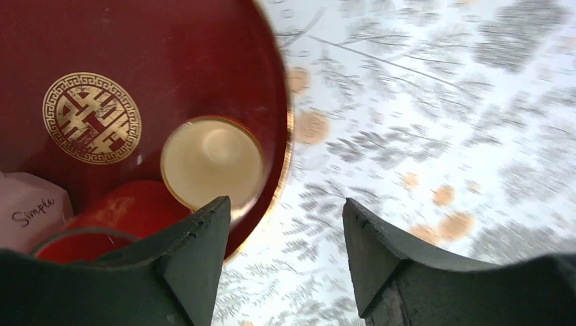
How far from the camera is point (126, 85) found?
8.44 inches

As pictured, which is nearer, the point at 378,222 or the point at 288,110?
the point at 378,222

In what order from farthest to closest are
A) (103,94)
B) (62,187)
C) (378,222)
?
(62,187) > (103,94) > (378,222)

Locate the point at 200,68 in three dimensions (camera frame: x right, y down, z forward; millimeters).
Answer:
(-65, -72, 215)

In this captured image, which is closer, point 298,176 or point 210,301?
point 210,301

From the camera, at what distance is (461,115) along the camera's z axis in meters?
0.248

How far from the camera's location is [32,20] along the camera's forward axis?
197 mm

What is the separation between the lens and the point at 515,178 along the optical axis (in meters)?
0.273

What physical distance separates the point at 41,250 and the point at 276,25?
203 mm

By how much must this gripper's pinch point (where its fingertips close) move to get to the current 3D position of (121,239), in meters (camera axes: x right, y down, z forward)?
(-0.090, 0.021, 0.009)

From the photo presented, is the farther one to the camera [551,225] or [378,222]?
[551,225]

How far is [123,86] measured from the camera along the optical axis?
0.214m

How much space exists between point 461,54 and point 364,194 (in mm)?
139

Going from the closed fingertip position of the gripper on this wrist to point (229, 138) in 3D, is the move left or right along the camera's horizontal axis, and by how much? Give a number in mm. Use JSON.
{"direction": "left", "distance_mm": 35}

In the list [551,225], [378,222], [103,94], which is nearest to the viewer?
[378,222]

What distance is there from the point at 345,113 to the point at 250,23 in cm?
9.9

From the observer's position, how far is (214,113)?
226mm

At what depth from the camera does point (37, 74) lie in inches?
8.17

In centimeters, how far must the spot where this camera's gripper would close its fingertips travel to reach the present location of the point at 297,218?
12.2

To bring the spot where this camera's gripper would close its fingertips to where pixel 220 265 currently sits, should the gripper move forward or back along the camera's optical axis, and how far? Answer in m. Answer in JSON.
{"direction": "back", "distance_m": 0.020}

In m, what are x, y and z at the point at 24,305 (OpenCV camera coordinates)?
(-0.035, 0.019, 0.039)

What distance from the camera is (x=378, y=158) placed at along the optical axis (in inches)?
10.01

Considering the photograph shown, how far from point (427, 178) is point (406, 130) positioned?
53 millimetres

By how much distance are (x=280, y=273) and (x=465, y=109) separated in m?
0.224

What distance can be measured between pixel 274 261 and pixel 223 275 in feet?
0.167

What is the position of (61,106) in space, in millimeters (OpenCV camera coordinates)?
(-170, -44, 215)

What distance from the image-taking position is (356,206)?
12.7cm
